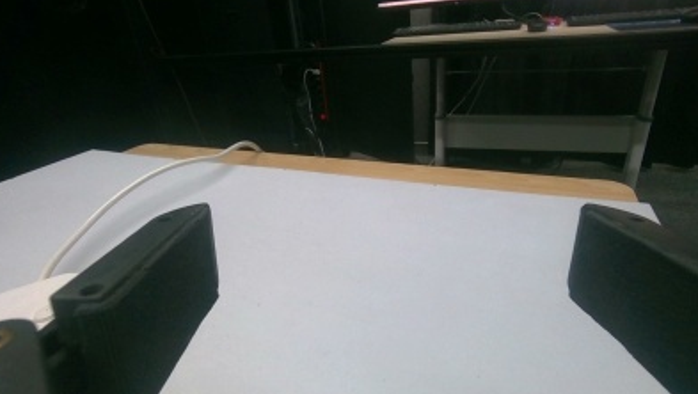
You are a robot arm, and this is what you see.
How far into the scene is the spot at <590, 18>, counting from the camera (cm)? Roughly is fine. about 124 centimeters
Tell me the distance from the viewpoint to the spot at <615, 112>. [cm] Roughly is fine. about 185 centimeters
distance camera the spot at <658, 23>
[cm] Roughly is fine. about 107 centimeters
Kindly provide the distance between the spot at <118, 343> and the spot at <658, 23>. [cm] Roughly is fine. about 144 centimeters
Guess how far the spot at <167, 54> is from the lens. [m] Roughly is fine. about 1.46 meters
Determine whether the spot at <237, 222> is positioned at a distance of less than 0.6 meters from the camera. yes
